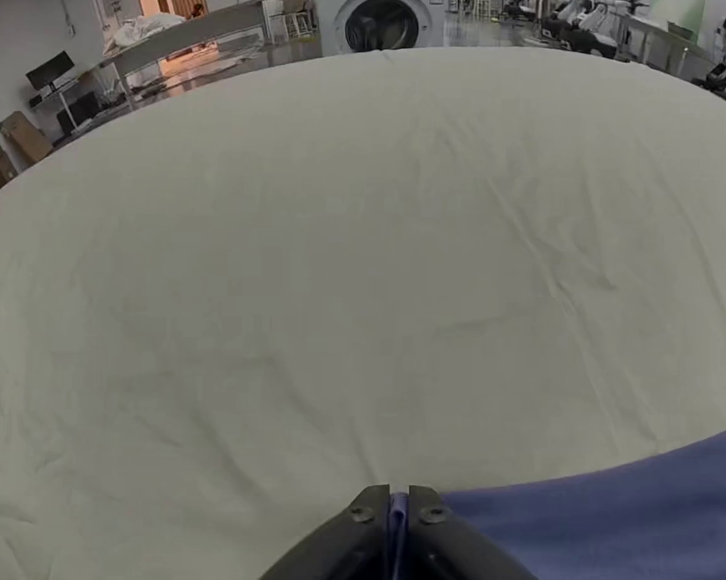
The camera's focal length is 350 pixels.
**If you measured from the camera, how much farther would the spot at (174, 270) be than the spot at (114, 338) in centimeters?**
2.9

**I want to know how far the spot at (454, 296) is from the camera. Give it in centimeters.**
15.6

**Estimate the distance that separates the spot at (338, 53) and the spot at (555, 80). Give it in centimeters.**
143.4

